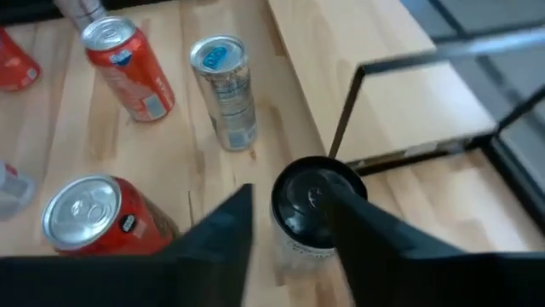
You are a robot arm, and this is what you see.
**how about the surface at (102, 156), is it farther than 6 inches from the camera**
yep

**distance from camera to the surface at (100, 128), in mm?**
around 378 millimetres

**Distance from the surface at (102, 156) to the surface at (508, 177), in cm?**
around 48.9 centimetres

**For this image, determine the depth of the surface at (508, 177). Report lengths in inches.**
around 12.2 inches

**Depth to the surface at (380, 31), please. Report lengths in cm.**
around 38.9 centimetres

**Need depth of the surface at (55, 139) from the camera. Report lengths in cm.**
around 37.0 centimetres

